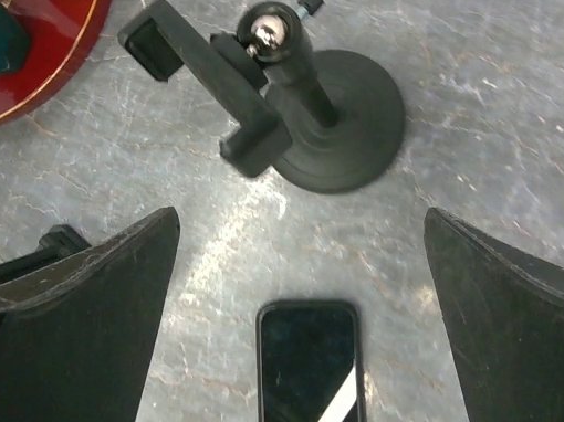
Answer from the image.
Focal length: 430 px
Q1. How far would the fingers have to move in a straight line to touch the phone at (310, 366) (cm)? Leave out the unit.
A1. 20.8

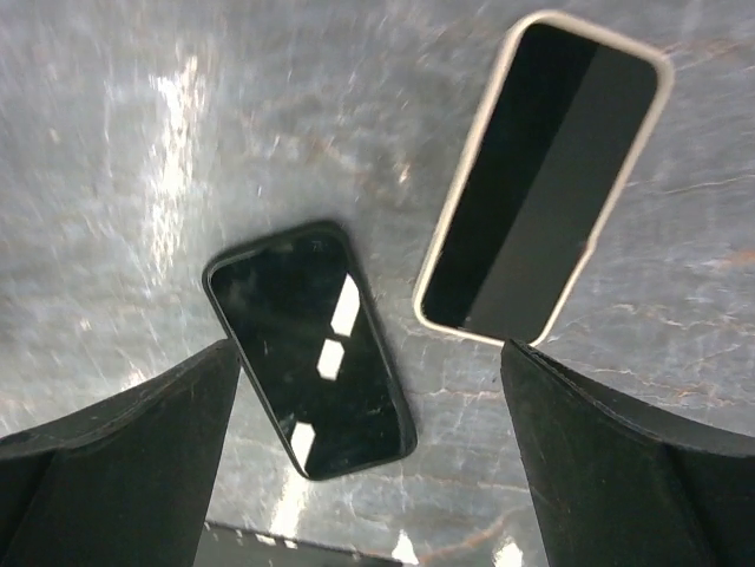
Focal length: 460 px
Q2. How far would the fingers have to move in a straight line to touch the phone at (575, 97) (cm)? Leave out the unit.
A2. 14.7

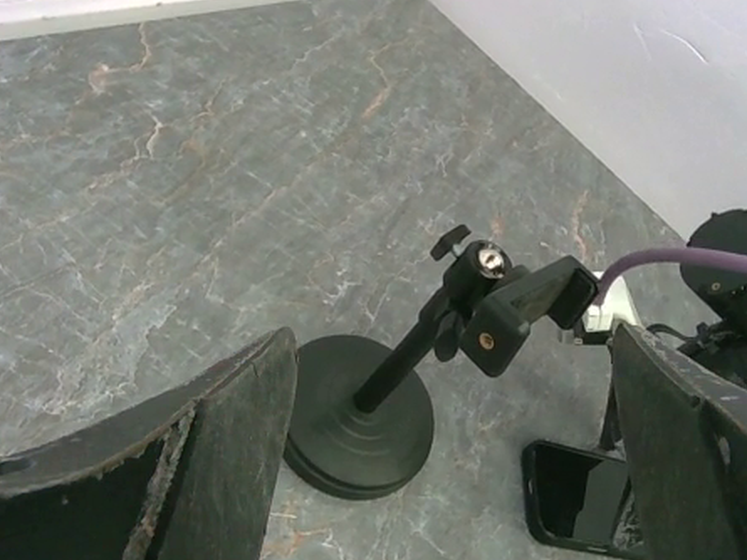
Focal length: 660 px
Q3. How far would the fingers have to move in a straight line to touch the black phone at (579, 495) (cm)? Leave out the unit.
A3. 37.4

